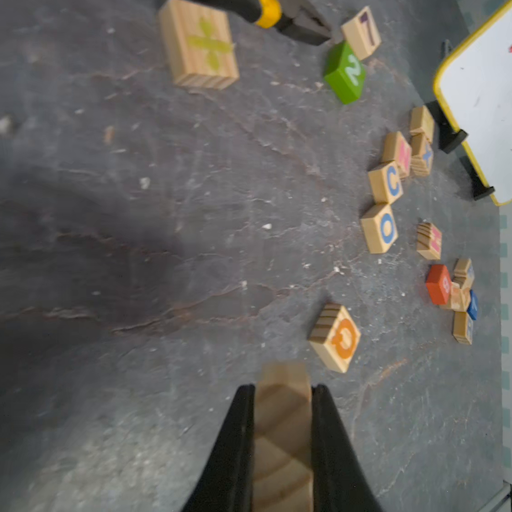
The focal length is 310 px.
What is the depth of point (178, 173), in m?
0.142
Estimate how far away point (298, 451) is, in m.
0.083
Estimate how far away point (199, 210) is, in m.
0.148
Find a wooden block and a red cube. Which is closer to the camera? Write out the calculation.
Wooden block: pixel (360, 29), depth: about 24.5 cm
Red cube: pixel (439, 284), depth: about 32.6 cm
Compare the depths: 24.5 < 32.6
Answer: wooden block
